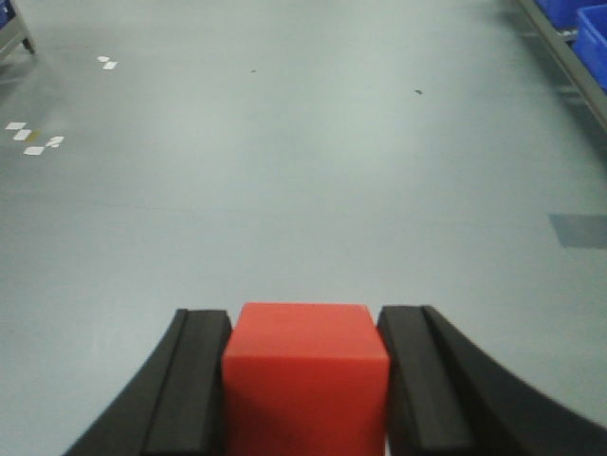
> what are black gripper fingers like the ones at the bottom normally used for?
they're used for grasping and holding things so they can be picked up and moved.
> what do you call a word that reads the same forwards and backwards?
a palindrome
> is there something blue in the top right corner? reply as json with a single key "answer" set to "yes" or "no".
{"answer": "yes"}
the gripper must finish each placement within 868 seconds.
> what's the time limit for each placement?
the time limit for each placement is 868 seconds.
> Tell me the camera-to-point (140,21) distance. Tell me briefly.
The estimated depth of point (140,21) from the camera is 2.57 m.
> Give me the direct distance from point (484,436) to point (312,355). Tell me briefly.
From point (484,436) to point (312,355) it is 0.04 m.
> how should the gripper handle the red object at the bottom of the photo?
hold it squarely by its sides with a steady, moderate grip so it doesn't slip or twist.
